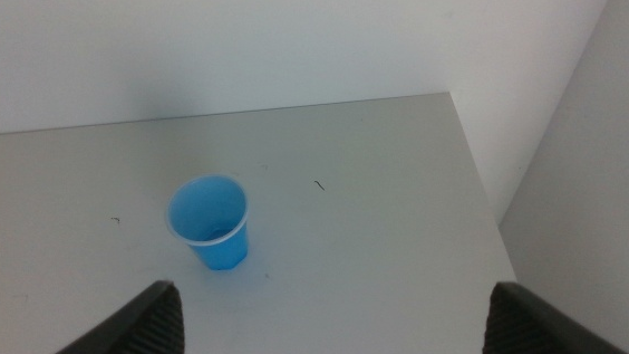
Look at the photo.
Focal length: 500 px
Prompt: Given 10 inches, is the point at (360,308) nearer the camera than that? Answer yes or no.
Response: no

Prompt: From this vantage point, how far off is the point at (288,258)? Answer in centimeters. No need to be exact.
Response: 50 centimeters

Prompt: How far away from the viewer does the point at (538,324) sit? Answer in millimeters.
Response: 94 millimeters

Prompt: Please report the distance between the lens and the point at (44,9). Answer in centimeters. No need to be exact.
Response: 47 centimeters

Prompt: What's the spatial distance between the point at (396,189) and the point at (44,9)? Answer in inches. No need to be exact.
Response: 15 inches

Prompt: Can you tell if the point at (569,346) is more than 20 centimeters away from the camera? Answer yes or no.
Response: no

